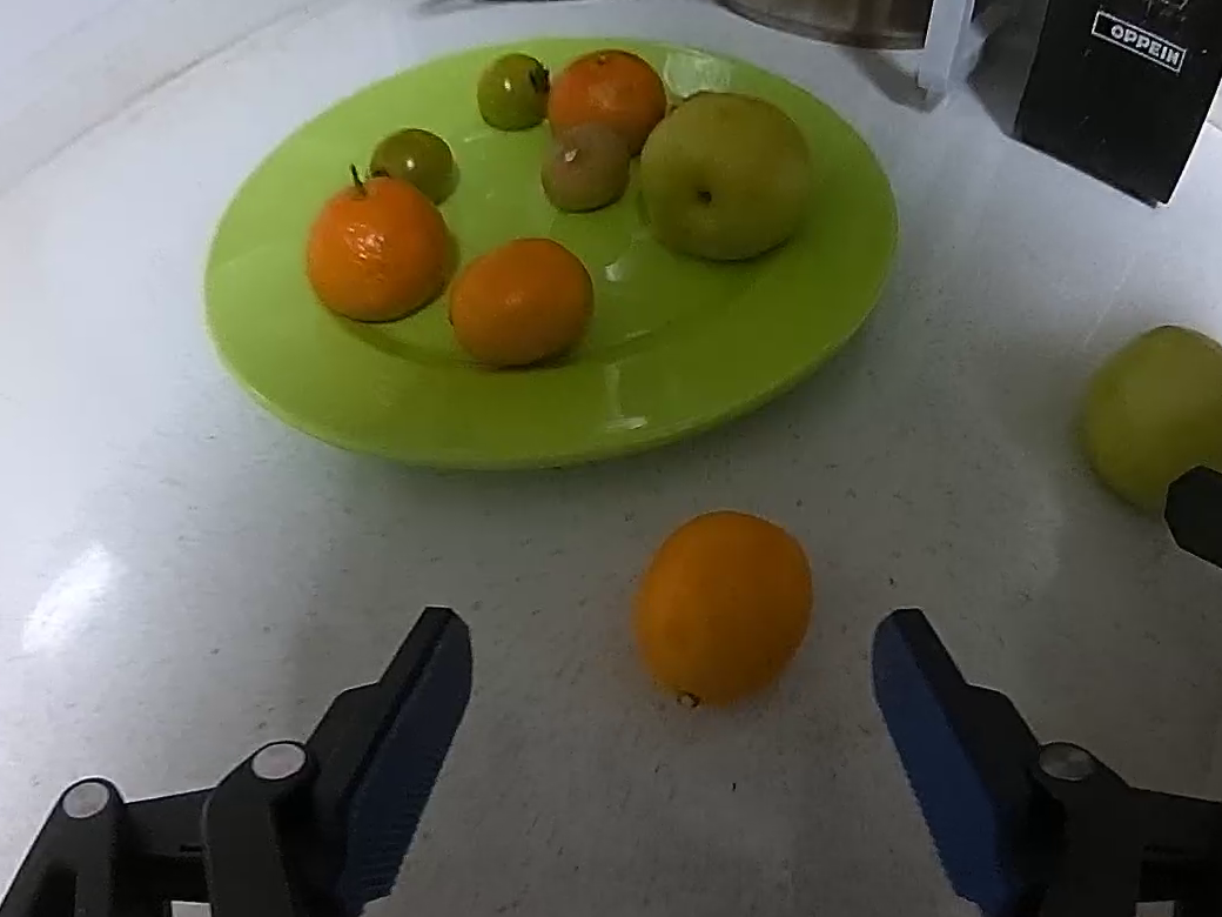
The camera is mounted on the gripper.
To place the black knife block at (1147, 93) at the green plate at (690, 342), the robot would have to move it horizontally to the left in the image.
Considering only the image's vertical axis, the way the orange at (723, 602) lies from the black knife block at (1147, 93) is down.
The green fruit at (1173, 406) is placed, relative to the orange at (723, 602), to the right in this shot.
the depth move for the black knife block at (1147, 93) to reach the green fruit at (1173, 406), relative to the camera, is closer
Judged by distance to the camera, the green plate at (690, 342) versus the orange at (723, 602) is farther.
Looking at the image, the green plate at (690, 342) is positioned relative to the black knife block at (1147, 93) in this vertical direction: down.
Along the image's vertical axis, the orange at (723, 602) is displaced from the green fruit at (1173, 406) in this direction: down.
